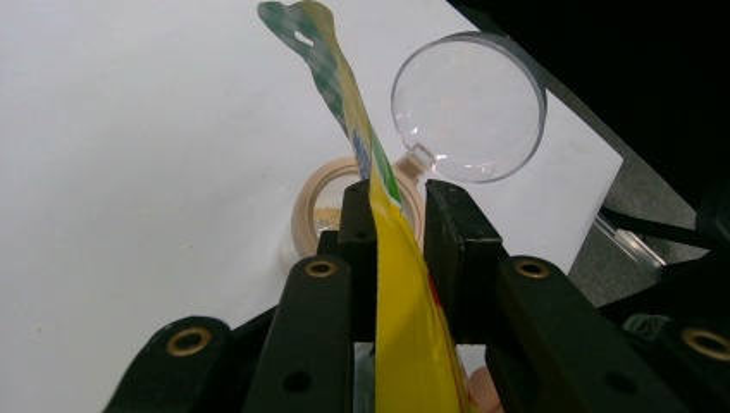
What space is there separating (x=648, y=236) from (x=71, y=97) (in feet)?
4.99

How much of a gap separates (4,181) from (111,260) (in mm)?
86

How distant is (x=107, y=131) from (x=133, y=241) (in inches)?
3.47

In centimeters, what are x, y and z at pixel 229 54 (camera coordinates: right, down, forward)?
(-12.0, -13.5, 32.9)

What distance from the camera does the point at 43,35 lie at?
0.29 meters

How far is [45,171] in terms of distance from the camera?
25.4 centimetres

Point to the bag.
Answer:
[405, 327]

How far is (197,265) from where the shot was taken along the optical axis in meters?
0.26

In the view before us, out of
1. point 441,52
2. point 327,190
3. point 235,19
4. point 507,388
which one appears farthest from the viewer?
point 235,19

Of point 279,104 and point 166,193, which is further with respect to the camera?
point 279,104

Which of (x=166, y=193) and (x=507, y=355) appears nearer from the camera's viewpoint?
(x=507, y=355)

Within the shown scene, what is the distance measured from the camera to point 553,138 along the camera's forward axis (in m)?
0.41

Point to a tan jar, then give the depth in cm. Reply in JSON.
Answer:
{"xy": [310, 207], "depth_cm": 20.6}

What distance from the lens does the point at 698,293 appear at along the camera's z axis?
0.36 metres

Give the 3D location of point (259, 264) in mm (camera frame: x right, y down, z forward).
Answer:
(-78, 42, 276)

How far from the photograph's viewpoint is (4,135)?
10.02 inches

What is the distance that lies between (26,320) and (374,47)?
353 millimetres

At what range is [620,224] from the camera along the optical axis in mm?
1284

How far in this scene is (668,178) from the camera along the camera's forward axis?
1180mm
